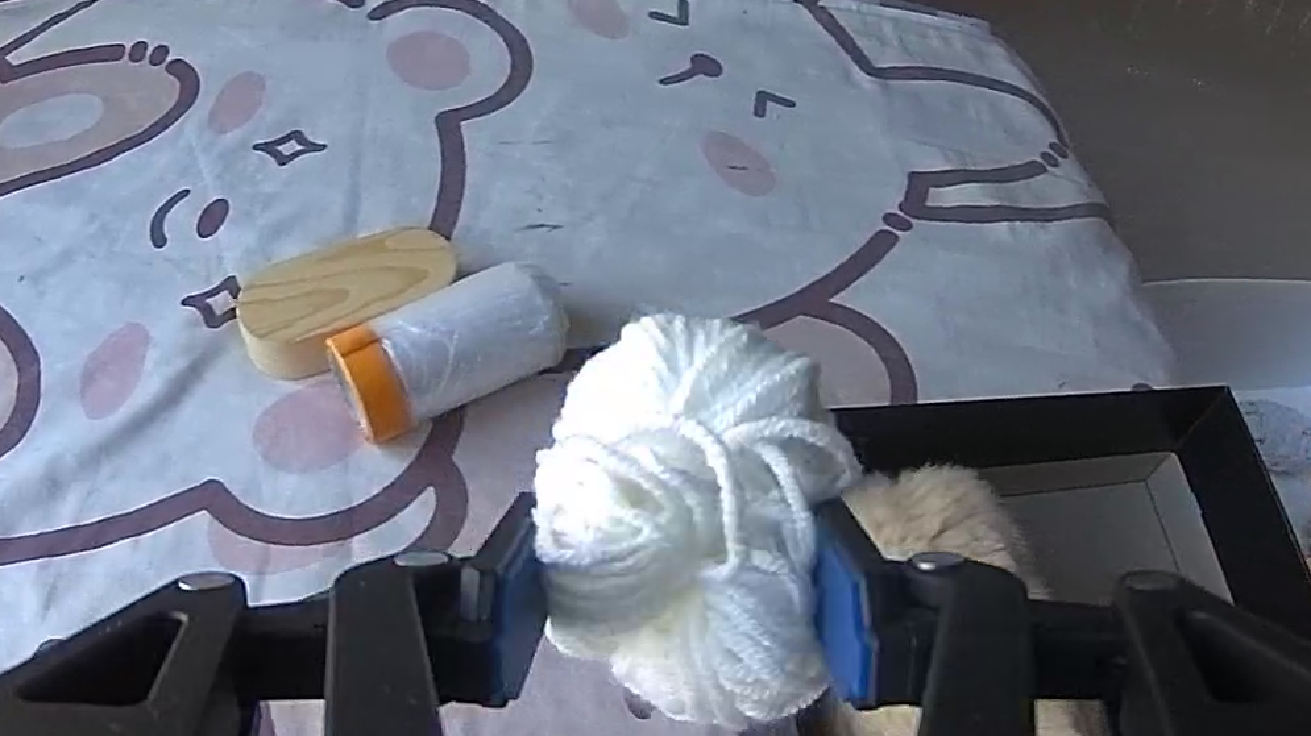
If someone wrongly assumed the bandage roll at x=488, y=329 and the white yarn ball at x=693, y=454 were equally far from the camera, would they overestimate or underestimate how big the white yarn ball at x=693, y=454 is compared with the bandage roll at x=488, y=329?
overestimate
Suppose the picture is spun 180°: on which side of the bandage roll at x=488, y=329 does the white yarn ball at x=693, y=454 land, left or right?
left
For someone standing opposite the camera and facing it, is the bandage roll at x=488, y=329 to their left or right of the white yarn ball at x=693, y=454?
right
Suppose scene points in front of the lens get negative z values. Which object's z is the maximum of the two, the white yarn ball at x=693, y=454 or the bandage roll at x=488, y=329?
the white yarn ball
